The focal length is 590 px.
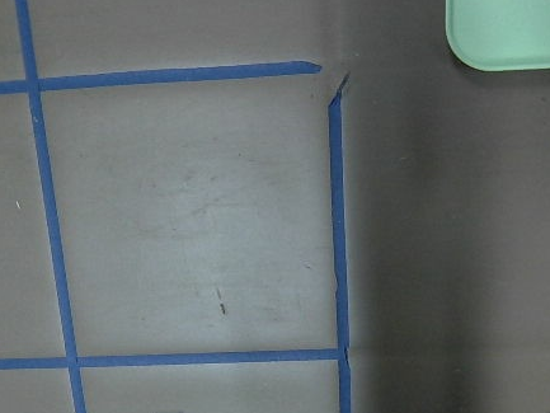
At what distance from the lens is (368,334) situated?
1.619 feet

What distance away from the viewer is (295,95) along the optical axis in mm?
468

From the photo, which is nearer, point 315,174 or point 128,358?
point 315,174

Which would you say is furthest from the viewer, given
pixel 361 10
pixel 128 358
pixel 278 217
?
pixel 128 358

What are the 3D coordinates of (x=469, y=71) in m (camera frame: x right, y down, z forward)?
(0.150, -0.104, 0.452)

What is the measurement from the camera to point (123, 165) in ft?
1.610

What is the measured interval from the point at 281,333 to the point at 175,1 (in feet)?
0.922

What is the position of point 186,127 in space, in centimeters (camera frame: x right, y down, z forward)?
(-7.1, -6.3, 48.0)

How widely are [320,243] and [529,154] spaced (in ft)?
0.590

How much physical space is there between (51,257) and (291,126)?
0.766 ft

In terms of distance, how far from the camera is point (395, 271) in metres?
0.482

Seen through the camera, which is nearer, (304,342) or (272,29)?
(272,29)

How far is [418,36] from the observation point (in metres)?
0.452

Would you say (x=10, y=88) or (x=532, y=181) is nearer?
(x=532, y=181)

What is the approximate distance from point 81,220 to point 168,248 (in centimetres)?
7.6

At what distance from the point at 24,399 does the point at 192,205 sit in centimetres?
24.1

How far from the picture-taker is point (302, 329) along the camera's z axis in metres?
0.499

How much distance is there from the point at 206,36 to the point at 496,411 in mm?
396

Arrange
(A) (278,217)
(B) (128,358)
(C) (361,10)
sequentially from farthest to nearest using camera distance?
1. (B) (128,358)
2. (A) (278,217)
3. (C) (361,10)

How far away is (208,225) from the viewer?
0.492 metres

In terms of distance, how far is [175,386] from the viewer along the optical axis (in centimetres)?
51.9

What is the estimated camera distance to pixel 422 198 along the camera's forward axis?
0.471 m

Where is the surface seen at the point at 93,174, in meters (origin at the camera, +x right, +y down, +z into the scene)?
(-0.149, -0.026, 0.495)
